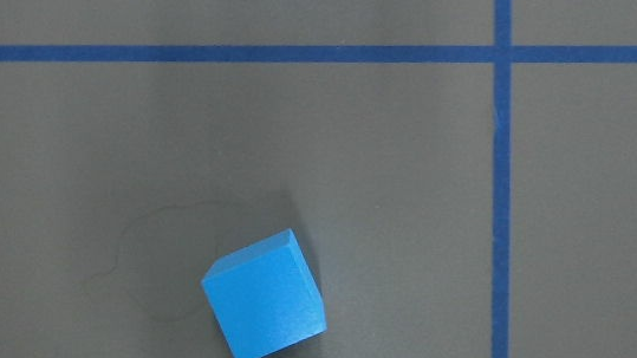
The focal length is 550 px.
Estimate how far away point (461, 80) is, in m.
0.280
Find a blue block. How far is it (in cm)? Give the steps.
Pixel: (260, 287)
Endpoints: (216, 318), (312, 277)
Span in pixels = √((312 - 216)² + (318 - 277)²) = 104 px
Real span ≈ 4.6 cm
Depth = focal length × real span / span in pixels = 550 × 4.6 / 104 = 24.3 cm
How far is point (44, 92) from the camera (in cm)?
29.0
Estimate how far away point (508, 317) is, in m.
0.286
